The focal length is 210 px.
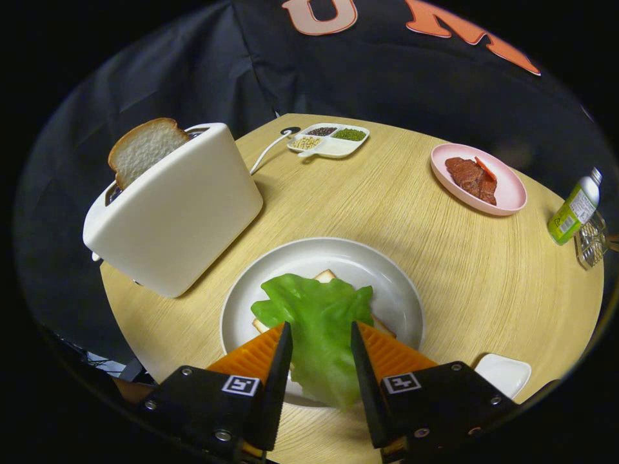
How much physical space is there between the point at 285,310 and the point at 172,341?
0.660ft

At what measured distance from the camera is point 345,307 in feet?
0.536

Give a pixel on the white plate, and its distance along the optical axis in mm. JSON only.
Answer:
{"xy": [399, 290], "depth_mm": 196}

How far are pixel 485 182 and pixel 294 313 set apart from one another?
14.80 inches

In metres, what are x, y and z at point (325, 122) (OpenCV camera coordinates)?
(0.041, -0.362, 0.533)

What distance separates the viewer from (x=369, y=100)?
0.569m

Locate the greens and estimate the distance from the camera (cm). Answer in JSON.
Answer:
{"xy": [318, 322], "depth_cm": 15.0}

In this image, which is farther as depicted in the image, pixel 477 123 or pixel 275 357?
pixel 477 123

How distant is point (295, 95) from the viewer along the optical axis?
0.785 metres

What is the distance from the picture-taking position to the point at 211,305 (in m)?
0.237

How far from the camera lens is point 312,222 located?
300mm

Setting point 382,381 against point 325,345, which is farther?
point 325,345

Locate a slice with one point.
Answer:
(144,149)

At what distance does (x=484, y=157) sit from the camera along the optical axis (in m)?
0.310

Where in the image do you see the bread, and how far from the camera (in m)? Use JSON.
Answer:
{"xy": [325, 276], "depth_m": 0.215}

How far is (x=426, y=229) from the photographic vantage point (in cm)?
25.5

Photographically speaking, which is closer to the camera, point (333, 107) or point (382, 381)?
point (382, 381)

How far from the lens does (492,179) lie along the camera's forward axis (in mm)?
262

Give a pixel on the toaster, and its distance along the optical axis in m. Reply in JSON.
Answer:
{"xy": [173, 206], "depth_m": 0.181}

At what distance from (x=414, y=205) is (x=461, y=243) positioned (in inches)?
3.76

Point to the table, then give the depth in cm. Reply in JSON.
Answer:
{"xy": [483, 270], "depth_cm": 19.7}

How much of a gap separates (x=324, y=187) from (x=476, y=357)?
1.174ft

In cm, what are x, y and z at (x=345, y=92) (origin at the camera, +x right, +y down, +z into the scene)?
(12.1, -59.2, 60.6)
